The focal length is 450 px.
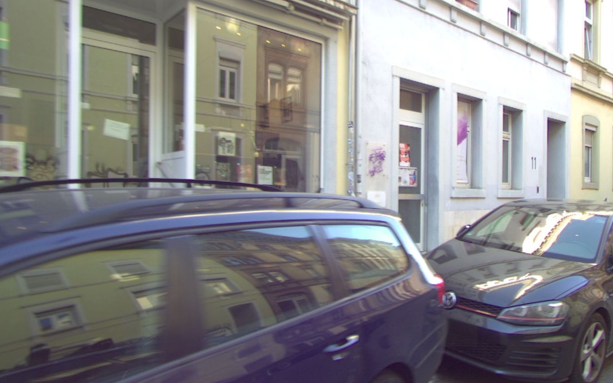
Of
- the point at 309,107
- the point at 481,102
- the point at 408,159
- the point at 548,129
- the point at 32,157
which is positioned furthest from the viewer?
the point at 548,129

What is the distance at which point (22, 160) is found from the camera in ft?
16.4

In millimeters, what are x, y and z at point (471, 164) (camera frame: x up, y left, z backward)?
(568, -3642, -9796)

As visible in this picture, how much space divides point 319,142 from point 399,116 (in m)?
1.75

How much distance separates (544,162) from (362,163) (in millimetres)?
6530

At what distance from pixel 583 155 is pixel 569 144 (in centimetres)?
116

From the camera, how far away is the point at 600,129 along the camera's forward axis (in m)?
13.9

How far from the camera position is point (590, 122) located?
13.4m

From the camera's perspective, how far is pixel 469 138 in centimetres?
972

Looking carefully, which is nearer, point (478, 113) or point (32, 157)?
point (32, 157)

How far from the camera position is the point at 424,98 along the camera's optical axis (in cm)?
884

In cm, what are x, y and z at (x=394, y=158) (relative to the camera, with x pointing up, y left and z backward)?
(56, -154, -782)

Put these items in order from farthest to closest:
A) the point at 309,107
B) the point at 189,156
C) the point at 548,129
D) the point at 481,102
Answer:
1. the point at 548,129
2. the point at 481,102
3. the point at 309,107
4. the point at 189,156

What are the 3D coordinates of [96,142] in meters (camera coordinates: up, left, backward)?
(1.03, 4.59, -10.14)

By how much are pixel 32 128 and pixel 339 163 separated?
4.07m

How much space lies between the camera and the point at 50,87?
31.1ft

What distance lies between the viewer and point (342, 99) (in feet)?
23.4

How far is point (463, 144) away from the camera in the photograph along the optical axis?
9595 mm

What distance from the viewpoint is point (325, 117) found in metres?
6.99

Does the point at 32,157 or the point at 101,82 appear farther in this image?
the point at 101,82

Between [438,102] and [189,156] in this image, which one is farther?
[438,102]

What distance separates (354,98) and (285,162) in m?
1.50

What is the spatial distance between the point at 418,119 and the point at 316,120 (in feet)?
8.45
